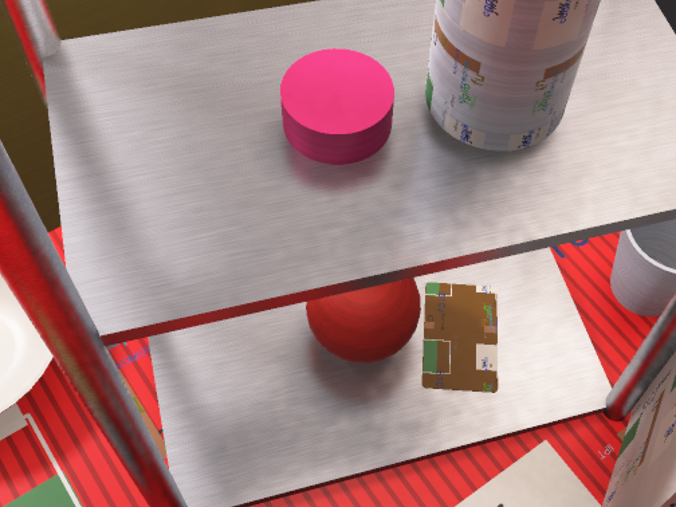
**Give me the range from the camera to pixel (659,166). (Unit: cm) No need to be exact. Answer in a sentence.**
It's roughly 40 centimetres from the lens.

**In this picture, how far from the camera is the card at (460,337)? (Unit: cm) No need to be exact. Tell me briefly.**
64 centimetres, roughly.

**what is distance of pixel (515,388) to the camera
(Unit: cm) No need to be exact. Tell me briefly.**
Approximately 62 centimetres.

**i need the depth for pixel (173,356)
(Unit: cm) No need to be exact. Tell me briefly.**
63 centimetres from the camera.

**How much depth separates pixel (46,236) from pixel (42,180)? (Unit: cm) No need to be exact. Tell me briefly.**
79 centimetres more distance.

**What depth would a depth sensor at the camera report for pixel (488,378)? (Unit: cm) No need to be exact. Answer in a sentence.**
The camera is 62 centimetres from pixel (488,378).

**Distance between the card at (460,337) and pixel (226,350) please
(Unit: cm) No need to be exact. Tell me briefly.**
Approximately 17 centimetres.

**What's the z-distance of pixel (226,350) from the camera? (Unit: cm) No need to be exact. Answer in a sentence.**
It's about 64 centimetres away.

